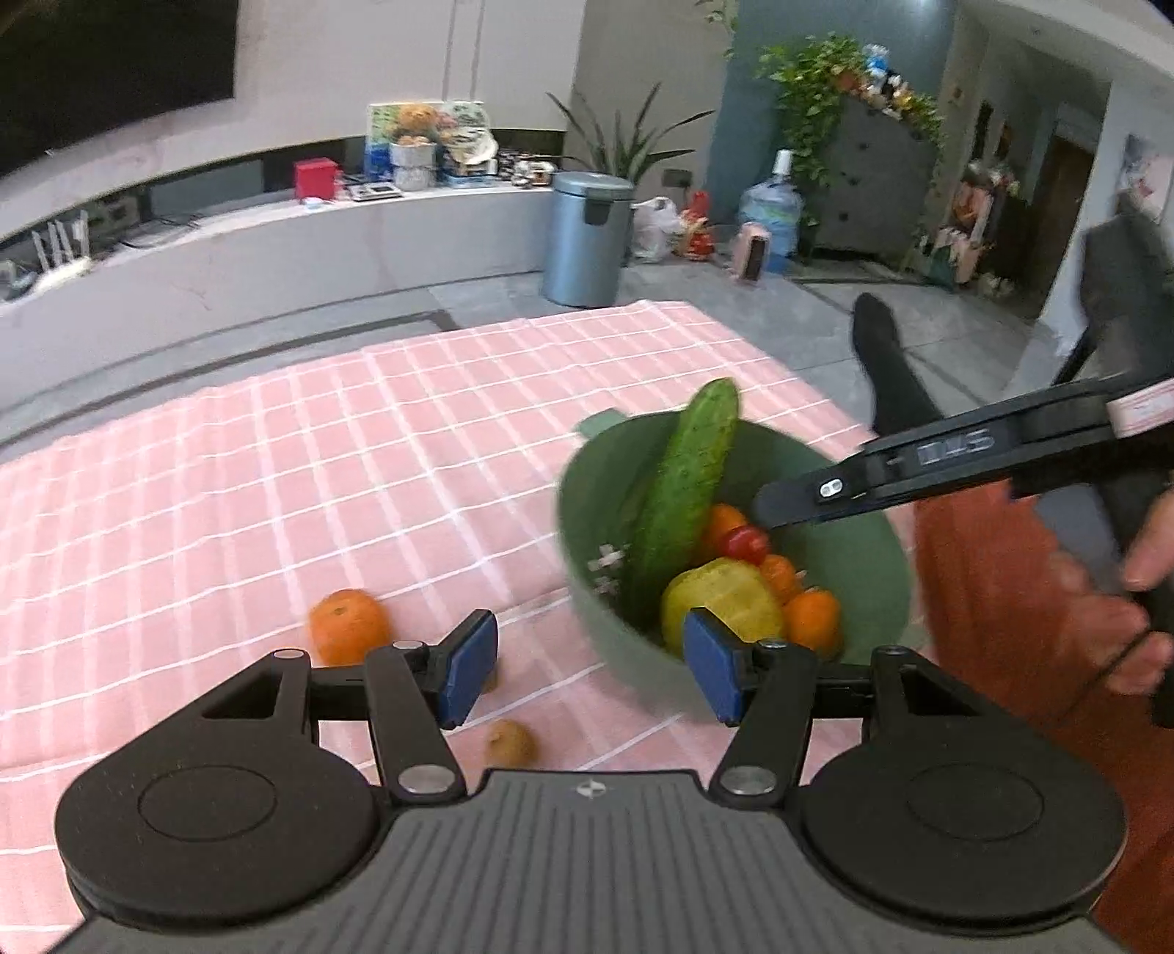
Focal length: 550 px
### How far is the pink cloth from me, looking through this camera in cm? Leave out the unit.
36.4

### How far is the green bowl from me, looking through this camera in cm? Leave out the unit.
28.8

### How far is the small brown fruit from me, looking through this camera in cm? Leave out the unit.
22.5

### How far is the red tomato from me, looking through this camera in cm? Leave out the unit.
29.2

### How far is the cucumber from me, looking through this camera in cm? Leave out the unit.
29.4

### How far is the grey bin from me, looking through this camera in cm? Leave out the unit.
146.4

